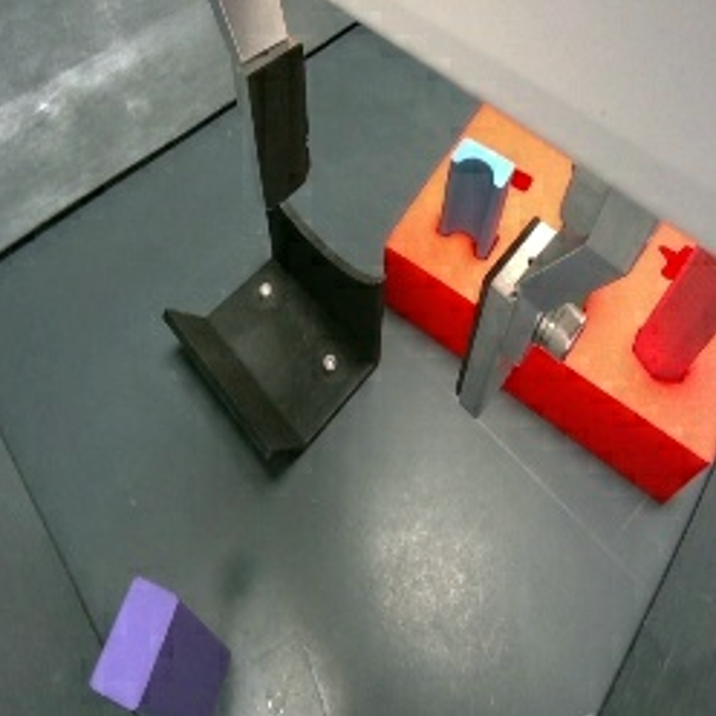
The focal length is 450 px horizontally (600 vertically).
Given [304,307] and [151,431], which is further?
[304,307]

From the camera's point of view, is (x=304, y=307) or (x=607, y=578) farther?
(x=304, y=307)

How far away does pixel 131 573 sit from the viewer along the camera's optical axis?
0.280 meters

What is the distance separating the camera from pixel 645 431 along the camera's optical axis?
284 mm

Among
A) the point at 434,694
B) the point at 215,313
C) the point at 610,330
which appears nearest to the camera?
the point at 434,694

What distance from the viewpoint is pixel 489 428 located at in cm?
32.9

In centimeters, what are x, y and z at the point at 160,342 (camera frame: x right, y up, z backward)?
(-15.8, 1.0, -35.6)

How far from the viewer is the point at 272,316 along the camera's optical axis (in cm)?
36.0

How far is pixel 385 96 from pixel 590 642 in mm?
432

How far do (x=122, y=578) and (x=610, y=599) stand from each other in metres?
0.305

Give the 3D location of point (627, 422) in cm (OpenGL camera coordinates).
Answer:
(17.2, -3.1, -28.8)

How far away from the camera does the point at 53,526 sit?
0.292 metres

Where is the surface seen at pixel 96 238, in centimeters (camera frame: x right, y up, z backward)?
(-23.9, 8.2, -40.4)

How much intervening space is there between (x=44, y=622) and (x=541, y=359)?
1.060 ft

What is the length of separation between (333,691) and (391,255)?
8.73 inches

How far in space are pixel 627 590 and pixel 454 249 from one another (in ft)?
0.664

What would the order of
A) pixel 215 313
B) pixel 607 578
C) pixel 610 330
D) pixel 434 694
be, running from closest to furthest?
pixel 434 694
pixel 607 578
pixel 610 330
pixel 215 313

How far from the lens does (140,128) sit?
0.441 metres

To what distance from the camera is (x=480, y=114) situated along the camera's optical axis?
1.342 ft

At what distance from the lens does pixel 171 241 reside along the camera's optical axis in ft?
1.324

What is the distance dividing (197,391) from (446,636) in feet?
0.706

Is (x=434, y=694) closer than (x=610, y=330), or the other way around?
(x=434, y=694)

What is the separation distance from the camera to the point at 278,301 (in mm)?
365
